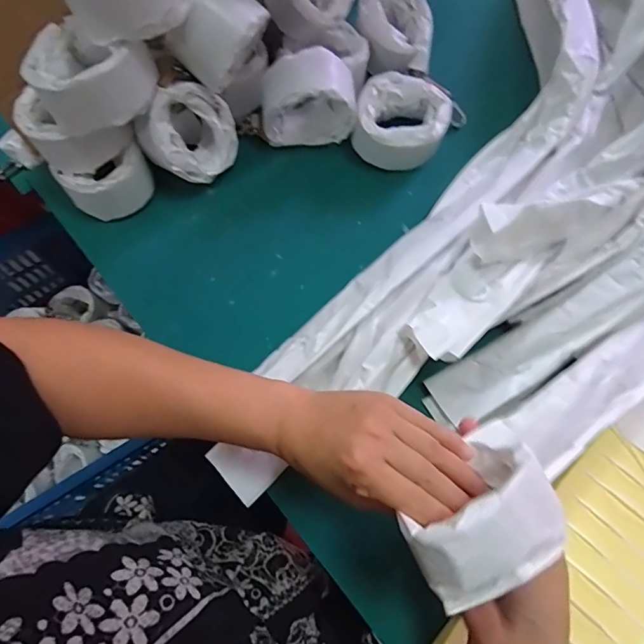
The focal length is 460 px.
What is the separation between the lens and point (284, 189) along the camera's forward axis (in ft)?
1.672

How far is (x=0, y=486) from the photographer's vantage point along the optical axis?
243 mm

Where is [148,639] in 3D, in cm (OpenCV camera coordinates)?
(-8.2, 15.0, 21.8)

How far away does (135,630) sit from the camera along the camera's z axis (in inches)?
8.53

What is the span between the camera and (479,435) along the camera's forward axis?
1.083 ft

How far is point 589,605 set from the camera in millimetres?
356

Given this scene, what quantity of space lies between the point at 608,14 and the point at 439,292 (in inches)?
18.52

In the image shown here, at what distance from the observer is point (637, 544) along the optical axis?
0.375m

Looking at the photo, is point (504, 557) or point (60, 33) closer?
point (504, 557)

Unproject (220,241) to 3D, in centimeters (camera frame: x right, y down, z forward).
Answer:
(-10.7, -8.5, 48.6)

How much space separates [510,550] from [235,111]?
0.490 meters

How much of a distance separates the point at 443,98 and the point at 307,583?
513 millimetres

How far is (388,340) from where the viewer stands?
38.2 cm

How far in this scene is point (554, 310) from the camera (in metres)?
0.413

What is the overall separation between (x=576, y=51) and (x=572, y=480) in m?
0.438

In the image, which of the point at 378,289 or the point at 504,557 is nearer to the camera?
the point at 504,557

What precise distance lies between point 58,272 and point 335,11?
83.0 centimetres

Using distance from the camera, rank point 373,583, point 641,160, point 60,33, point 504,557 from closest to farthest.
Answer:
point 504,557 < point 373,583 < point 60,33 < point 641,160

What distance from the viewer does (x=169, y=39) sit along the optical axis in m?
0.395

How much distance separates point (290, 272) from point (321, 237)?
0.169 ft

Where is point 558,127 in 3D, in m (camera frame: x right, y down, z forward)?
(0.247, -0.203, 0.482)

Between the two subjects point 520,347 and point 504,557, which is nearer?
point 504,557

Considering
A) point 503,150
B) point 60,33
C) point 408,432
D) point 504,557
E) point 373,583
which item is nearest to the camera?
point 504,557
